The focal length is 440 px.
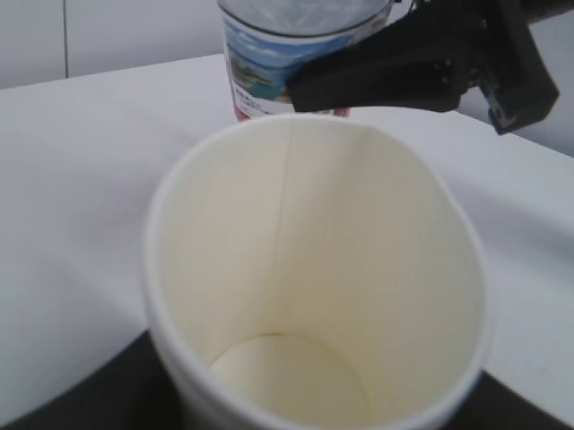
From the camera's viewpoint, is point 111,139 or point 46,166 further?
point 111,139

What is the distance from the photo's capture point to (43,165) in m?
0.282

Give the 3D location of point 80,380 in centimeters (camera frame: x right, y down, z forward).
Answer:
(-7.8, 6.8, 16.9)

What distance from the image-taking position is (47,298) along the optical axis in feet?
0.645

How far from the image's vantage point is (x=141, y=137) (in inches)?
13.53

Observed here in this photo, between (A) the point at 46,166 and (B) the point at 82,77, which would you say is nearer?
(A) the point at 46,166

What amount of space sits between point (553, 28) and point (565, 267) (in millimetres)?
381

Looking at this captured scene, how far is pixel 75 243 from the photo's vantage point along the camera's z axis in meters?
0.230

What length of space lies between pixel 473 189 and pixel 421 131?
136 millimetres

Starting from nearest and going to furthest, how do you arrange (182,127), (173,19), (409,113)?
(182,127), (173,19), (409,113)

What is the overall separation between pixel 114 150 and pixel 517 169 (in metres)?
0.416

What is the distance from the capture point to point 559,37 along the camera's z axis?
1.855 ft

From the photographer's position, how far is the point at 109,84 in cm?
41.8

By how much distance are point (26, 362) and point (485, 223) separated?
32.6 centimetres

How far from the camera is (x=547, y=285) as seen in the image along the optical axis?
303 millimetres

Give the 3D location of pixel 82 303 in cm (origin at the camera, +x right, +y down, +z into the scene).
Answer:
(-9.1, 4.6, 19.9)

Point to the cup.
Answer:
(314,278)

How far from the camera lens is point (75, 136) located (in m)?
0.322
